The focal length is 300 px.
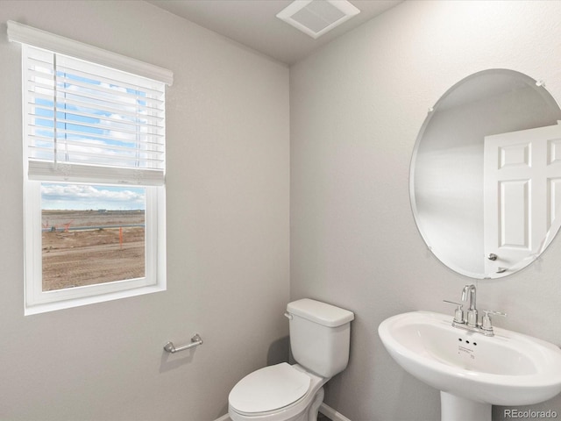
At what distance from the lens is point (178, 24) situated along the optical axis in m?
1.73

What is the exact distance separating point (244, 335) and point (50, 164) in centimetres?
148

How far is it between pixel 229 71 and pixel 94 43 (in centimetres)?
76

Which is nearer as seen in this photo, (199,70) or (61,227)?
(61,227)

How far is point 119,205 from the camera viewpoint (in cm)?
167

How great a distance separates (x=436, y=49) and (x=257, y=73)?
3.68ft

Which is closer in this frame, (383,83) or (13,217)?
(13,217)

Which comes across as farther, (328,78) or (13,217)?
(328,78)

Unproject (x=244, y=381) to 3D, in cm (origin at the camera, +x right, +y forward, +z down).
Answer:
(-21, 171, 96)

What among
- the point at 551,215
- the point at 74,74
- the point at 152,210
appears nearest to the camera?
the point at 551,215

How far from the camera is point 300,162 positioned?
2.20 metres

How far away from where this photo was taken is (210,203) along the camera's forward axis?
6.14 feet

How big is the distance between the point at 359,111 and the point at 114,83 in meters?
1.35

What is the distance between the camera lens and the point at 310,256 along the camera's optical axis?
2.13 meters

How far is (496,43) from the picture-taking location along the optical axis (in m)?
1.30

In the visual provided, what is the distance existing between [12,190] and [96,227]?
1.30 feet

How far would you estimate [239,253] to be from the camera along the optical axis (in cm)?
201

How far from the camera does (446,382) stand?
1.02 m

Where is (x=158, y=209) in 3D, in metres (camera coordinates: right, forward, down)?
(-0.71, 1.75, -0.01)

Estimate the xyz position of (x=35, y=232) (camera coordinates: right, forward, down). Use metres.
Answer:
(-1.13, 1.39, 0.10)

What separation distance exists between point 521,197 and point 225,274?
1.59m

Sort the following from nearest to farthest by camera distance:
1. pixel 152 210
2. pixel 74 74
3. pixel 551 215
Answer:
1. pixel 551 215
2. pixel 74 74
3. pixel 152 210

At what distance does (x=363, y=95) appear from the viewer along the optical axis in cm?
179
